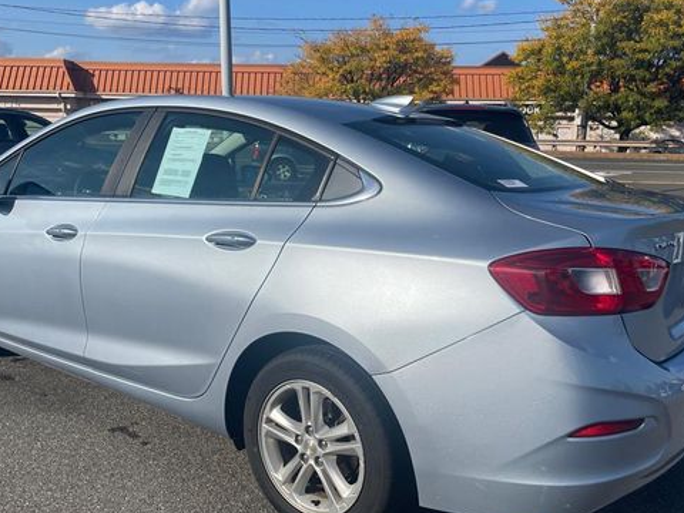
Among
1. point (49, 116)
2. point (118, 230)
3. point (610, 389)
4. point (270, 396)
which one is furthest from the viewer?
point (49, 116)

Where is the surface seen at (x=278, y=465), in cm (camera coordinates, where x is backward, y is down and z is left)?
(-278, 78, 24)

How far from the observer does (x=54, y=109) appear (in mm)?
39974

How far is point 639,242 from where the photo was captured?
7.78ft

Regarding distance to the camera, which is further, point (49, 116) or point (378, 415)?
point (49, 116)

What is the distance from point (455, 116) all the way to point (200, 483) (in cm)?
483

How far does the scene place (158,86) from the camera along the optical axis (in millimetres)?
41697

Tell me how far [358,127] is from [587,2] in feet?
121

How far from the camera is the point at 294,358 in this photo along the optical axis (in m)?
2.61

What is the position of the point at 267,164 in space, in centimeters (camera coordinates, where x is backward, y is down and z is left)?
(-298, -37, 30)

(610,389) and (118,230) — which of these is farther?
(118,230)

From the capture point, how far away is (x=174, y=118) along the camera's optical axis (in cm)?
335

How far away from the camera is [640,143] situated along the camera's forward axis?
33.9 m

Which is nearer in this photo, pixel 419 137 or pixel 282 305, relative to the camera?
pixel 282 305

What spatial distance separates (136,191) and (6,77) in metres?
43.3

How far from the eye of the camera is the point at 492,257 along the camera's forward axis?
2306 mm

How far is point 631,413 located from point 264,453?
51.4 inches

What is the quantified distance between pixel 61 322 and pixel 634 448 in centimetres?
254

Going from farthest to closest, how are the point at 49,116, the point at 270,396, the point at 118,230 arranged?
the point at 49,116
the point at 118,230
the point at 270,396

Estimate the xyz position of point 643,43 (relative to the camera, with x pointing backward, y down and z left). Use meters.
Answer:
(-34.06, -9.68, -13.68)

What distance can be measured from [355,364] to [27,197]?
219 centimetres

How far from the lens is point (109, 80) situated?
4223cm

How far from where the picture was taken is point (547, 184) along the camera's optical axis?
9.85 ft
